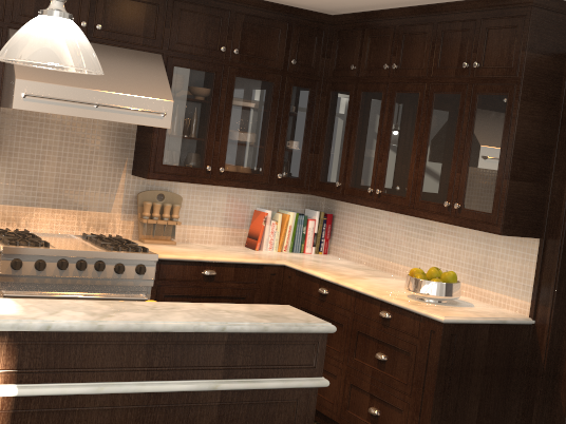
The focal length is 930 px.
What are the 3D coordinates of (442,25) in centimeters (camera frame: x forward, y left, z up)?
(533, -92, 108)

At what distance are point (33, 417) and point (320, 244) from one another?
4181 millimetres

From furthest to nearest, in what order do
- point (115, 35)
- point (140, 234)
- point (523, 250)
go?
point (140, 234)
point (115, 35)
point (523, 250)

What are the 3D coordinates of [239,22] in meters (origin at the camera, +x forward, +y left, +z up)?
(6.09, 0.28, 1.24)

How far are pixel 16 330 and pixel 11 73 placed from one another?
3.00 m

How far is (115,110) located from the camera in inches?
215

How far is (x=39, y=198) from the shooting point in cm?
593

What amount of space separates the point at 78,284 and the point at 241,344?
271 centimetres

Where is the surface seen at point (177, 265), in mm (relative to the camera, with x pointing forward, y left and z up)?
(5771, 643, -327)

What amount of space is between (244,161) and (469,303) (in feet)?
6.13

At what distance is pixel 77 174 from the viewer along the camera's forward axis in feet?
19.8

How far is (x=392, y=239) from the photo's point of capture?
20.1 ft

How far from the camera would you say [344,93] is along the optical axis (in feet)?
20.4

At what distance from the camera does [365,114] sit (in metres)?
5.98

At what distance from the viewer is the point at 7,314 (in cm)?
266

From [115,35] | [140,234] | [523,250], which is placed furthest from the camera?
[140,234]

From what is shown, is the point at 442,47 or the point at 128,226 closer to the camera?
the point at 442,47

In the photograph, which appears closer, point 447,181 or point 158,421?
point 158,421

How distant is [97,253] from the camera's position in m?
5.45

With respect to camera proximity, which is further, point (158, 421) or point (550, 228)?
point (550, 228)

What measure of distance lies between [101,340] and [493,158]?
9.08 feet

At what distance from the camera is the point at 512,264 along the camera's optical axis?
5113mm

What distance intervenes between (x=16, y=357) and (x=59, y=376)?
0.14 metres
